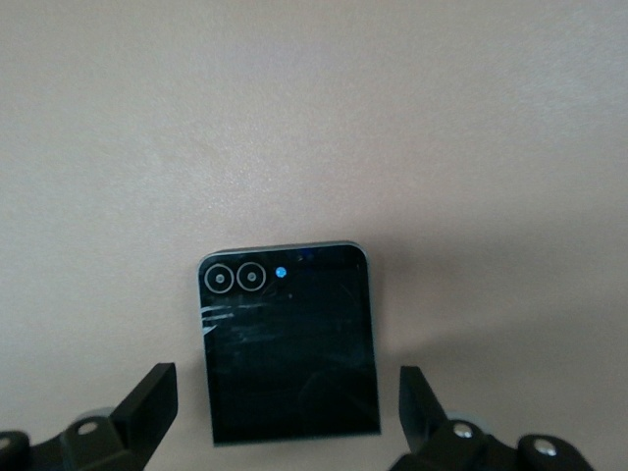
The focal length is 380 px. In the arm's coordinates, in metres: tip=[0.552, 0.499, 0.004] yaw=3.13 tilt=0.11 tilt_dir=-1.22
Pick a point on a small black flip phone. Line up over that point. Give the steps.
Small black flip phone: pixel (289, 343)
Where the gripper would land: (291, 375)
Gap right in the image ≈ 0.000 m
Gap up in the image ≈ 0.015 m
Image right, in the arm's axes = (cos(yaw), sin(yaw)) = (cos(3.13), sin(3.13)) = (-1.000, 0.012)
Image up, in the arm's axes = (-sin(yaw), cos(yaw)) = (-0.012, -1.000)
Move = gap right × image right + gap up × image up = 0.000 × (-1.000, 0.012) + 0.015 × (-0.012, -1.000) = (0.000, -0.015) m
Goal = tip + move = (0.552, 0.499) + (0.000, -0.015) = (0.552, 0.484) m
Distance to move = √(0.000² + (-0.015)²) = 0.015 m
Lined up already (within 0.02 m)? 0.015 < 0.02, so yes
